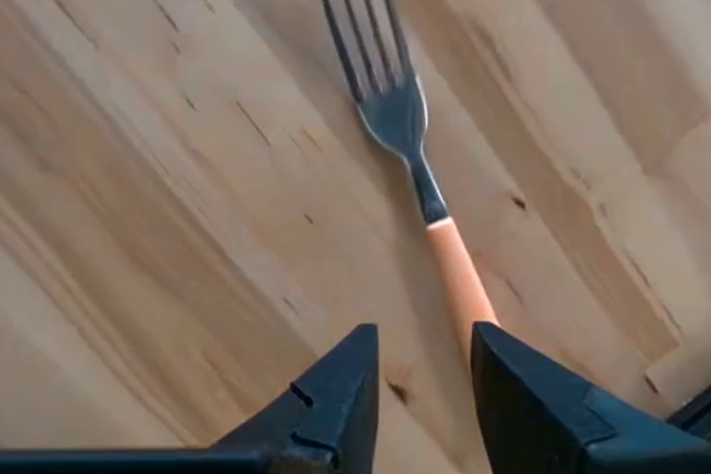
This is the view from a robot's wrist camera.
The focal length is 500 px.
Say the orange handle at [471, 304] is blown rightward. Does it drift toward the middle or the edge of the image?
The edge
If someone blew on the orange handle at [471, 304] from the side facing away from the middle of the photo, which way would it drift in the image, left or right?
Left
